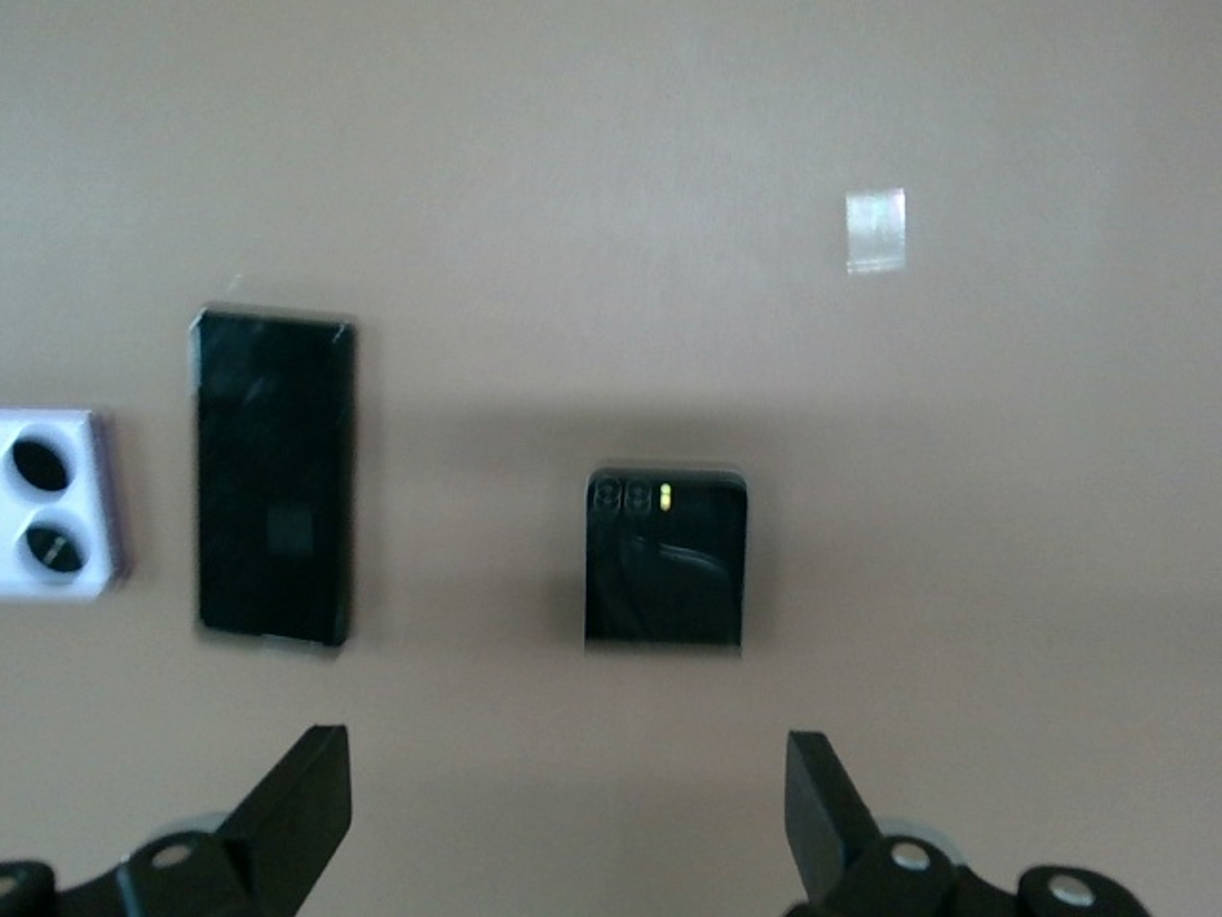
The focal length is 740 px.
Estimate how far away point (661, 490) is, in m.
0.316
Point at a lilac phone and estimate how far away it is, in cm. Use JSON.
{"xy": [58, 532], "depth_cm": 34.2}
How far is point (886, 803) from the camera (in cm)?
35.6
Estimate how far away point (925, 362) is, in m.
0.313
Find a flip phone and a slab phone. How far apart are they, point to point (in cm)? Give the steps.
Flip phone: pixel (665, 558), depth ≈ 32.1 cm
Slab phone: pixel (273, 478), depth ≈ 33.3 cm
Offset in the image plane ≈ 17.9 cm
Depth offset = 33.3 - 32.1 = 1.2 cm
Total distance = √(offset in the image plane² + depth offset²) = √(17.9² + 1.2²) = 17.9 cm
